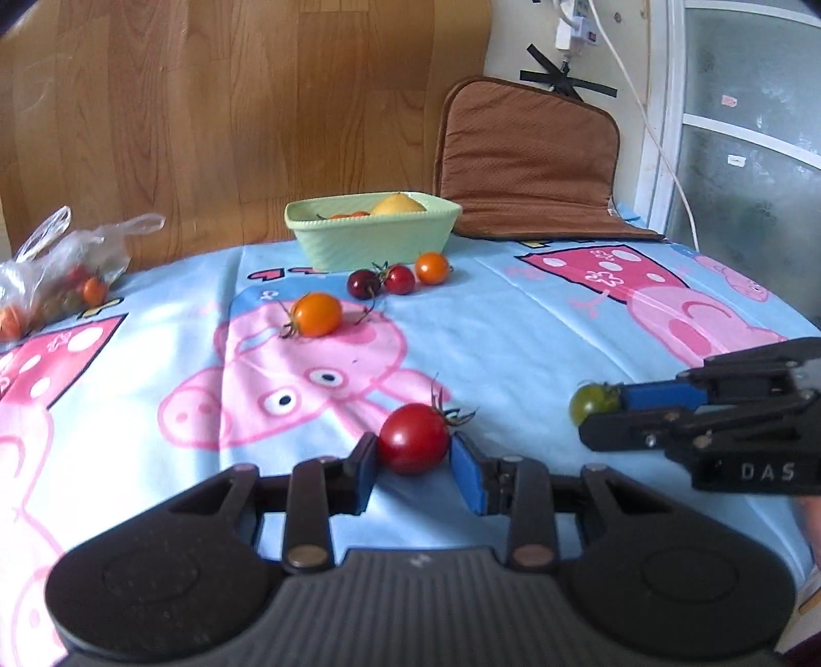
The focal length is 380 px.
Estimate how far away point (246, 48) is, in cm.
32.4
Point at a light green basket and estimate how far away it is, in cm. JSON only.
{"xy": [343, 244], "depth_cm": 32.8}
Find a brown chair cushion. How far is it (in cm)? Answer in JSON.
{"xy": [526, 158], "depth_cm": 54.0}
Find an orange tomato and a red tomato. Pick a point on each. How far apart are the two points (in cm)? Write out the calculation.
Orange tomato: at (431, 267), depth ≈ 30.8 cm
Red tomato: at (414, 436), depth ≈ 14.0 cm
Offset across the image ≈ 10.1 cm
Depth offset = 30.8 - 14.0 = 16.8 cm
Total distance = √(offset across the image² + depth offset²) = √(10.1² + 16.8²) = 19.6 cm
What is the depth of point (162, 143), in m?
0.358
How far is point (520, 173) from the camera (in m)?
0.552
